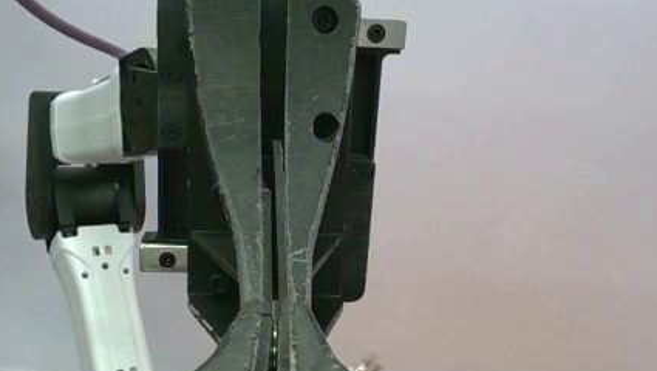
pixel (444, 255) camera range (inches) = 32.3
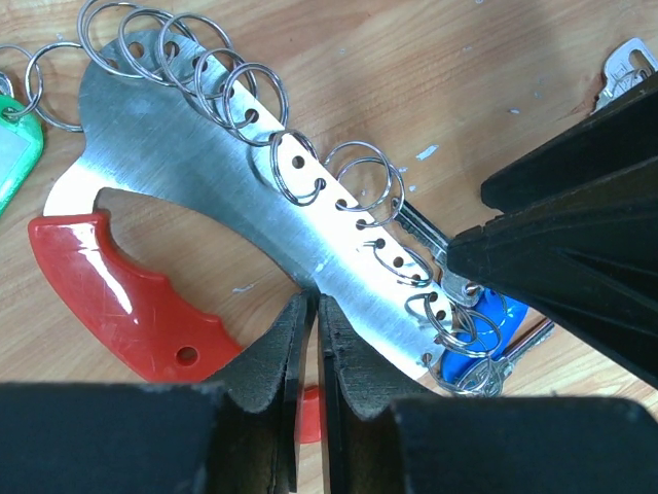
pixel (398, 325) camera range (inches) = 6.5
